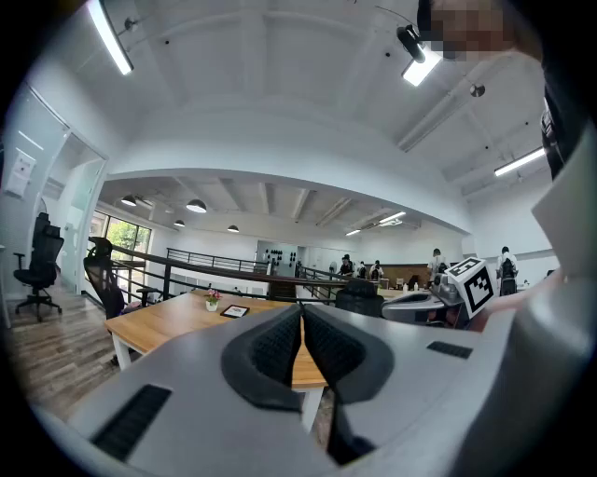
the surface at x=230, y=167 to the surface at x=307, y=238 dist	464 centimetres.
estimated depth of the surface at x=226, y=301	105 centimetres.
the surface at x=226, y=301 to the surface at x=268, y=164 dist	157 centimetres.
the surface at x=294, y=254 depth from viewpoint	600 centimetres.
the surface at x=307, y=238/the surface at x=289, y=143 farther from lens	The surface at x=307, y=238.
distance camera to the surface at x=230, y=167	153 centimetres.
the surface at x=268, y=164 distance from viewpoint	161 centimetres.
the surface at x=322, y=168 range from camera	172 centimetres.
